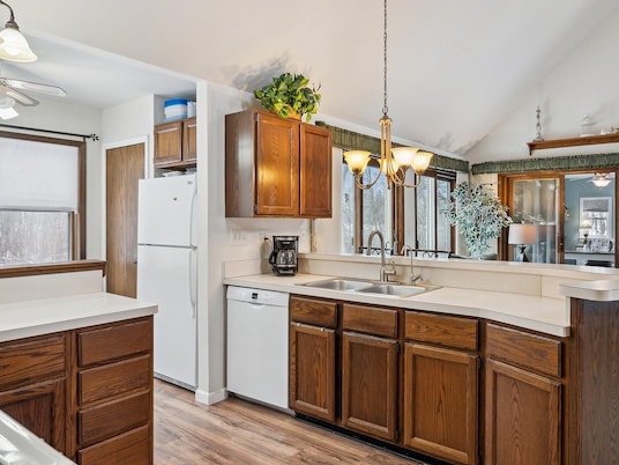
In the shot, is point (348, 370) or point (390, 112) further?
point (390, 112)

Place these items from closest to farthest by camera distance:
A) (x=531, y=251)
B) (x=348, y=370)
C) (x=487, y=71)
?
1. (x=348, y=370)
2. (x=487, y=71)
3. (x=531, y=251)

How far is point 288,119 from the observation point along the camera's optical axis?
11.7ft

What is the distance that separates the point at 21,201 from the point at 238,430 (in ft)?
10.1

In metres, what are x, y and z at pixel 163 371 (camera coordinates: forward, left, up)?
(3.92, 1.19, -1.14)

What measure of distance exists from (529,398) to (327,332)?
122 cm

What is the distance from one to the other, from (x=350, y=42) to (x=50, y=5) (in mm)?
2248

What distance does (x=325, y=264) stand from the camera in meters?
3.79

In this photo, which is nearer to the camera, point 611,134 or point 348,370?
point 348,370

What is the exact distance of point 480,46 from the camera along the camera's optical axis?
4922 millimetres

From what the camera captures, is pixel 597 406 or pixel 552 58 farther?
pixel 552 58

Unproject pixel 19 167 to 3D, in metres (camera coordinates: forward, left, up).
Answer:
(4.51, 2.68, 0.60)

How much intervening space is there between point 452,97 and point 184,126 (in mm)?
3312

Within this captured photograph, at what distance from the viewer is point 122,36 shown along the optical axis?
9.60 ft

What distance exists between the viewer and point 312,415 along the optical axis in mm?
3025

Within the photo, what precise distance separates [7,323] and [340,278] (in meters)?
2.20

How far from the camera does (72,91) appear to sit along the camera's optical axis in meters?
4.37

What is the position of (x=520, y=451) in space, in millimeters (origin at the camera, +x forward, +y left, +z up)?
(2105, -959, -996)

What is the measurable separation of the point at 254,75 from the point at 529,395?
2.86 meters

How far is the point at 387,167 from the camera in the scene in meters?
3.02

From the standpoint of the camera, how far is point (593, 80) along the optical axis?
6259 millimetres

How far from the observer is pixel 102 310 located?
224cm

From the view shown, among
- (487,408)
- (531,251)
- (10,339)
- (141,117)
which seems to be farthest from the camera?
(531,251)
